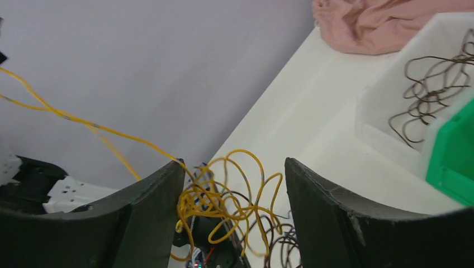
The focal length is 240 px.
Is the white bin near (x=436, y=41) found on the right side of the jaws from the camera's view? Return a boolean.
true
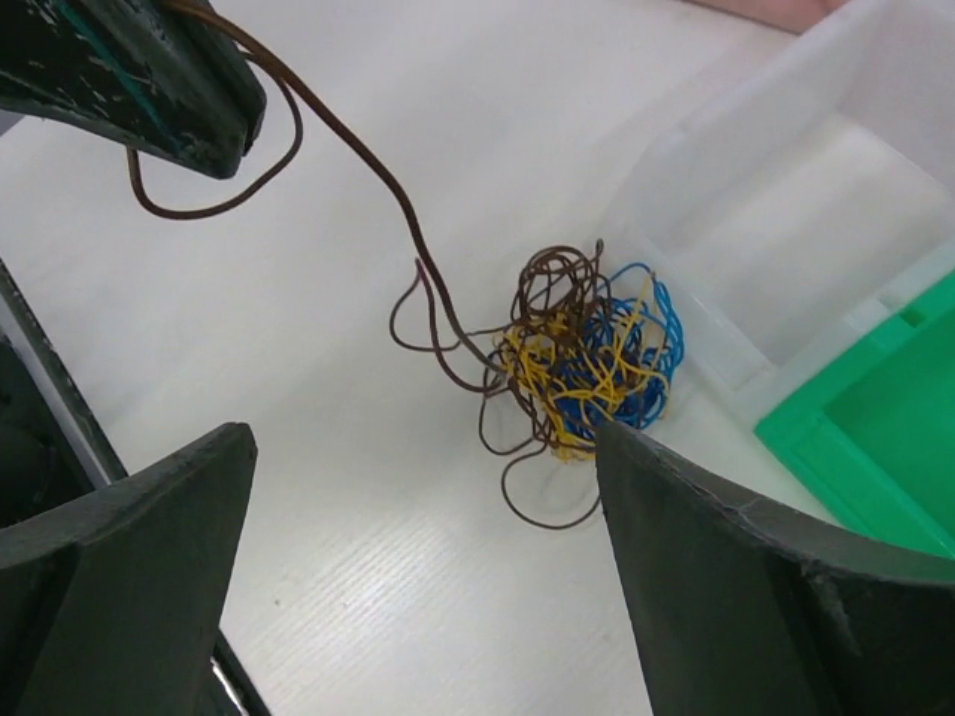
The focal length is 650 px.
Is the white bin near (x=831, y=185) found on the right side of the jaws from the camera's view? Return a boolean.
true
